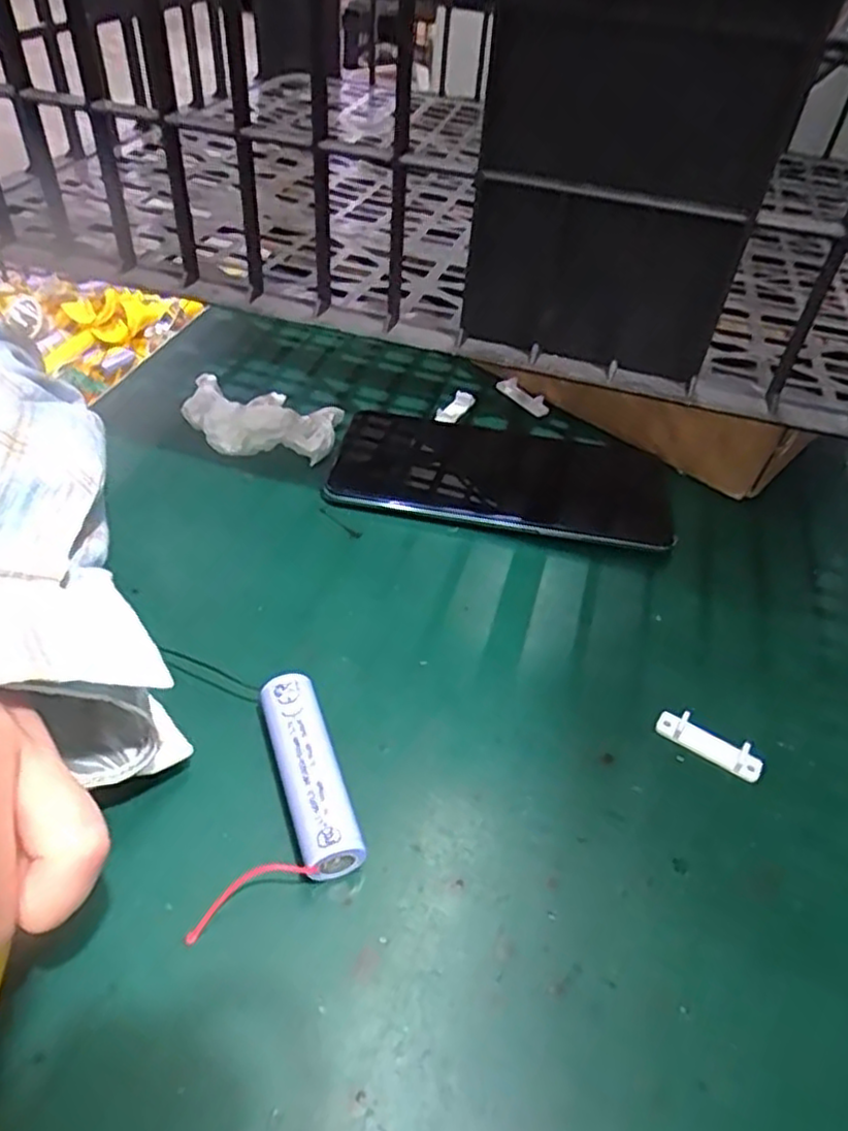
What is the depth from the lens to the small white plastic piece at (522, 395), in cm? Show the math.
Opposite edges: (499, 381), (548, 414)
Actual size parallel to the image plane: about 3.3 cm
Size in pixels = sqrt((548 - 499)^2 + (414 - 381)^2) = 59 px
Focal length: about 730 px
Depth = focal length * actual size / size in pixels = 730 * 3.3 / 59 = 40.8 cm
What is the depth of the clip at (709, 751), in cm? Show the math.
Opposite edges: (659, 716), (762, 770)
Actual size parallel to the image plane: about 4.2 cm
Size in pixels = sqrt((762 - 659)^2 + (770 - 716)^2) = 116 px
Depth = focal length * actual size / size in pixels = 730 * 4.2 / 116 = 26.4 cm
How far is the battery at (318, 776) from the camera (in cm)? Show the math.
Opposite edges: (280, 674), (342, 878)
Actual size parallel to the image plane: about 6.7 cm
Size in pixels = sqrt((342 - 280)^2 + (878 - 674)^2) = 213 px
Depth = focal length * actual size / size in pixels = 730 * 6.7 / 213 = 23.0 cm
